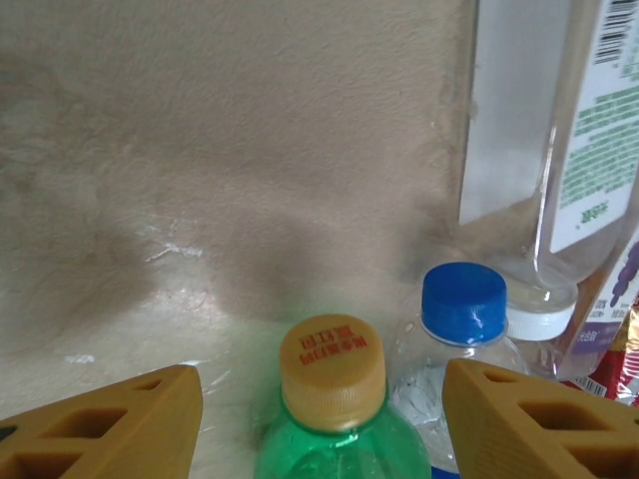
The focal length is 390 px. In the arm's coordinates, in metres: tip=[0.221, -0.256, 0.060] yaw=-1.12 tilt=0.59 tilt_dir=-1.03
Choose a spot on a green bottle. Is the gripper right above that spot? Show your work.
Green bottle: pixel (333, 439)
Going straight down, the gripper lands at: (245, 299)
Offset right in the picture ≈ 0.006 m
Offset up in the picture ≈ -0.026 m
Picture right, in the arm's axes = (cos(yaw), sin(yaw)) = (cos(-1.12), sin(-1.12)) = (0.436, -0.900)
Picture up, in the arm's axes = (-sin(yaw), cos(yaw)) = (0.900, 0.436)
Move = offset right * picture right + offset up * picture up = 0.006 * (0.436, -0.900) + (-0.026) * (0.900, 0.436) = (-0.021, -0.017) m
New position = tip + move = (0.221, -0.256) + (-0.021, -0.017) = (0.200, -0.273) m
Distance to move = sqrt((-0.021)^2 + (-0.017)^2) = 0.027 m
Lined up (within 0.02 m)? 0.027 >= 0.02, so no
